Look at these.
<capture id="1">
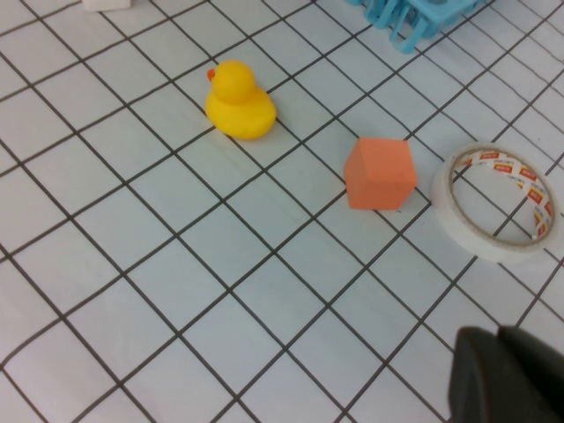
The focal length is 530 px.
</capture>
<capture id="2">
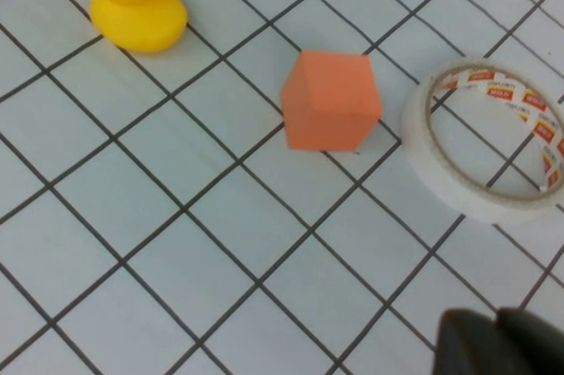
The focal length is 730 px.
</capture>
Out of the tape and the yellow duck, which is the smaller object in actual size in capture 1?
the yellow duck
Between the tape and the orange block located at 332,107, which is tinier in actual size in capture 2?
the orange block
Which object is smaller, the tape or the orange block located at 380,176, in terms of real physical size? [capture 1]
the orange block
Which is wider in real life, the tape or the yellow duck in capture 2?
the tape
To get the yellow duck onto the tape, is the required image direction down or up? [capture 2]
down
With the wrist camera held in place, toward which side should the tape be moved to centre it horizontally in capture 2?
left
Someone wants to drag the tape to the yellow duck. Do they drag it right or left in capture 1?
left
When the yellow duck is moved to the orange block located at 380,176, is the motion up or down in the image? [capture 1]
down
